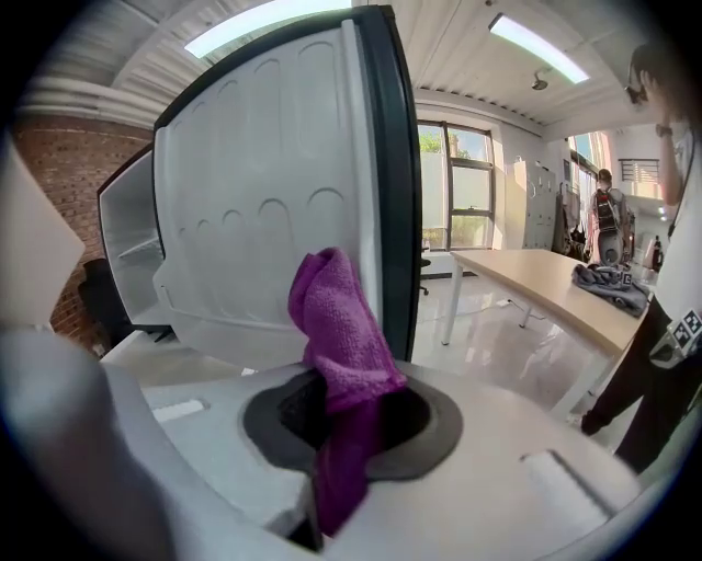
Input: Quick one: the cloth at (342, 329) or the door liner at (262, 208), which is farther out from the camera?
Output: the door liner
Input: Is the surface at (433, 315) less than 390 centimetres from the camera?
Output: yes
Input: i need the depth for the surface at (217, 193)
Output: 15.3 centimetres
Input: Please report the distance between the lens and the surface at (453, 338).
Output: 130.3 centimetres
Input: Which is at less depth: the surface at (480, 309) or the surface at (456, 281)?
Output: the surface at (456, 281)
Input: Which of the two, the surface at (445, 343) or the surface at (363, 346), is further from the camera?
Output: the surface at (445, 343)
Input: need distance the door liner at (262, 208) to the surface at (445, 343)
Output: 149.6 centimetres
